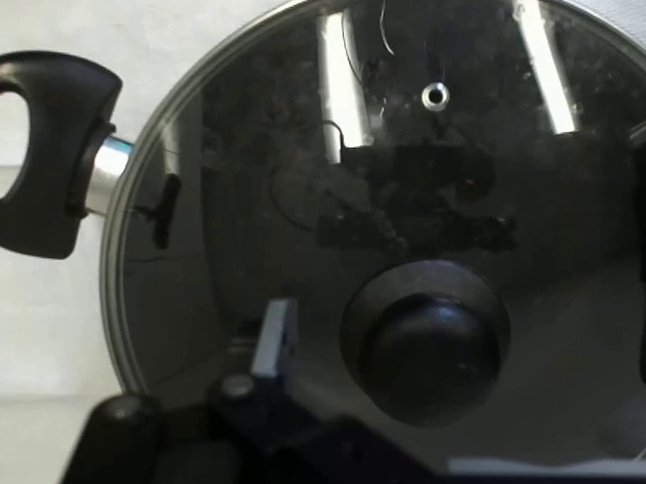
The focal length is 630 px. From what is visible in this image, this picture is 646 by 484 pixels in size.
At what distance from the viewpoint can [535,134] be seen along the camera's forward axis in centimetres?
22.2

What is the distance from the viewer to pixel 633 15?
1.043ft

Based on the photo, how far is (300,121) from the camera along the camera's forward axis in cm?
23.1

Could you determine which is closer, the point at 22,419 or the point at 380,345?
the point at 380,345

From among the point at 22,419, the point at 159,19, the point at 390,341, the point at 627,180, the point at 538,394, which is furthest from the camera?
the point at 22,419

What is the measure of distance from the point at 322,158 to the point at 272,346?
0.113 meters

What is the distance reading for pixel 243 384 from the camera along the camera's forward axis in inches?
4.57

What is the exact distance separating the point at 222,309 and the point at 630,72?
174 mm

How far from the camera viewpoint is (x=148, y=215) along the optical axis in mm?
252

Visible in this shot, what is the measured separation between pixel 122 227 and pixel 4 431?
0.873 feet

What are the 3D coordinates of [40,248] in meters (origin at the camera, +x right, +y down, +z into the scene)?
(-0.123, 0.003, 0.280)

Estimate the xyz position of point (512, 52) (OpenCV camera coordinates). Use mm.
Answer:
(66, -66, 217)

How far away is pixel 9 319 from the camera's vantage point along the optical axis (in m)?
0.414

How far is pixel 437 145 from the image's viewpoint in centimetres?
22.5

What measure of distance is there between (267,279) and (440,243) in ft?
0.222

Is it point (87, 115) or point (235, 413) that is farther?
point (87, 115)

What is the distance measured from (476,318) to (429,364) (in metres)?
0.021

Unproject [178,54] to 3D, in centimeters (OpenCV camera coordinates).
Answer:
(-7.9, -10.3, 35.3)

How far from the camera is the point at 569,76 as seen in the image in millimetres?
217

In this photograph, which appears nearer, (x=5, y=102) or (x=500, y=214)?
(x=500, y=214)

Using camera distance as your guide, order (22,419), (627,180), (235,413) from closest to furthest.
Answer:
(235,413) → (627,180) → (22,419)

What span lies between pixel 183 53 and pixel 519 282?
22.5 centimetres

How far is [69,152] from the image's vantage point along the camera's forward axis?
0.864 ft
